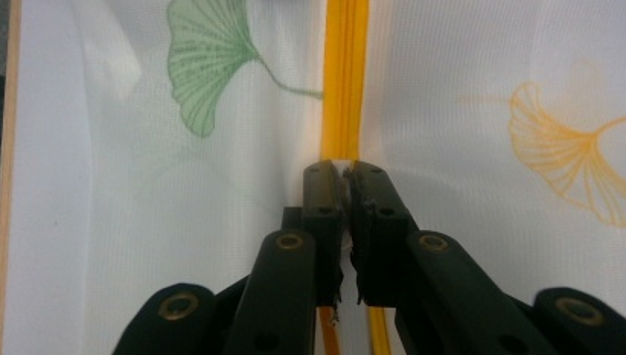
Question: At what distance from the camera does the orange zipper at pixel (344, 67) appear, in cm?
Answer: 10.6 cm

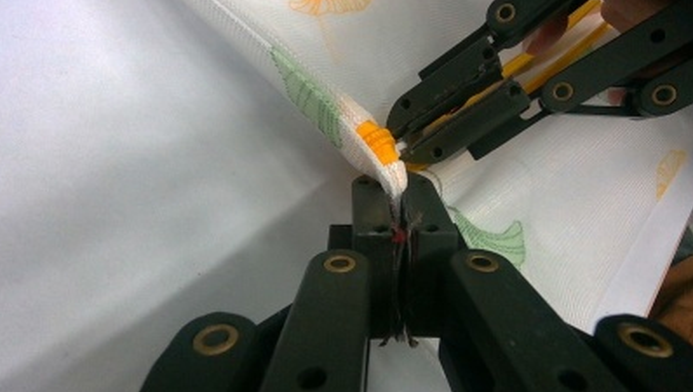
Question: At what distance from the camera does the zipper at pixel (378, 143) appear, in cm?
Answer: 9.5 cm

